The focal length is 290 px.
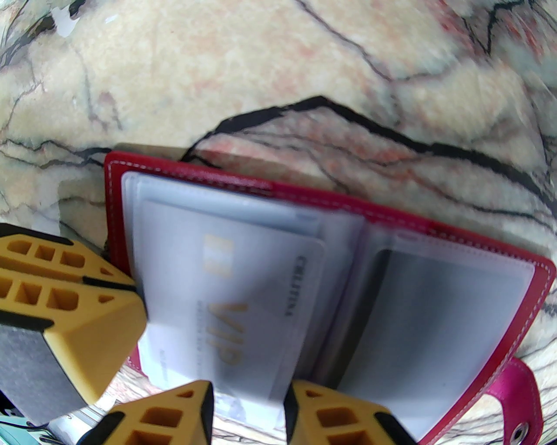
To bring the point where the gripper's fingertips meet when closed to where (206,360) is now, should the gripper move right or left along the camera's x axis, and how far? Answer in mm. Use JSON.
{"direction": "left", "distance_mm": 18}

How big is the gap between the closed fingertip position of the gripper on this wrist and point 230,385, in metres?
0.01

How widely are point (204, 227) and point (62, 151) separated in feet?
0.25

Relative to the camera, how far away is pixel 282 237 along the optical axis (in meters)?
0.07

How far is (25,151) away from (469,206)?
7.20 inches

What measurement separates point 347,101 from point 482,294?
0.07 meters

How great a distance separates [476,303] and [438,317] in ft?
0.04

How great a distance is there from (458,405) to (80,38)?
0.686ft

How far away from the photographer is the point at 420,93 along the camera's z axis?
5.7cm

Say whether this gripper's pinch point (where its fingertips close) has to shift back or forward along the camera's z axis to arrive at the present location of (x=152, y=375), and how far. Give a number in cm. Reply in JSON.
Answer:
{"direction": "forward", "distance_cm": 2.1}

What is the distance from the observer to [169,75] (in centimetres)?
7.6

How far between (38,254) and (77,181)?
0.03 metres

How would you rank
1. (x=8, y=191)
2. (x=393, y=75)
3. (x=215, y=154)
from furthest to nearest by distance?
(x=8, y=191) → (x=215, y=154) → (x=393, y=75)

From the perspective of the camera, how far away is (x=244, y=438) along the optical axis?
124mm

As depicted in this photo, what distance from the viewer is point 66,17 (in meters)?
0.08

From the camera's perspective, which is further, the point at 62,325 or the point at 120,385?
the point at 120,385

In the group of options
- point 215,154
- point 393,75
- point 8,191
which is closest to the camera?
point 393,75

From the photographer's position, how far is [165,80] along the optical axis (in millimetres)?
77

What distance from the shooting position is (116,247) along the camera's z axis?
0.315 ft

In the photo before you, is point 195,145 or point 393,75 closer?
point 393,75

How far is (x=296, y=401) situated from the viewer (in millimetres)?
69

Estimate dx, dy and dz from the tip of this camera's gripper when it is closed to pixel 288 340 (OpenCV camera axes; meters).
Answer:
(0.008, -0.016, -0.011)

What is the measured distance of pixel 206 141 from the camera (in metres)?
0.08

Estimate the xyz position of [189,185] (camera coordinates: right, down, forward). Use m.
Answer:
(-0.016, -0.010, 0.076)

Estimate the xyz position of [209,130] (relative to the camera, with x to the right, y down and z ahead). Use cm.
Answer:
(-1.2, -2.6, 7.8)

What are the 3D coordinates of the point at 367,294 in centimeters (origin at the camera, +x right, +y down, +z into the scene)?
(3.1, 1.9, 7.2)
